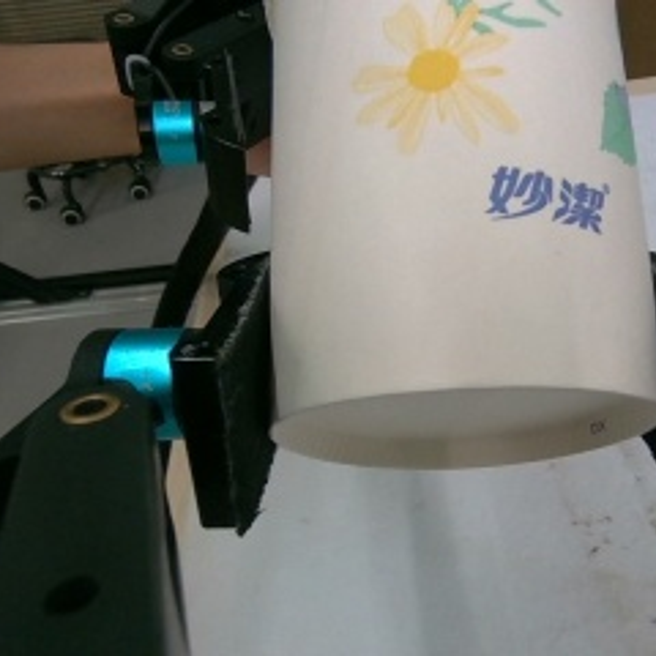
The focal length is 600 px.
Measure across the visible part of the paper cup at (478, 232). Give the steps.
True size ≈ 5.4 cm
Edge pixels: (274, 235), (643, 230)
Size in pixels = √((643 − 274)² + (235 − 230)²) = 369 px
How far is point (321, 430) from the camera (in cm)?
9.0
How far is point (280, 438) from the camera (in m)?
0.092
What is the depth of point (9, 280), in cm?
145.1
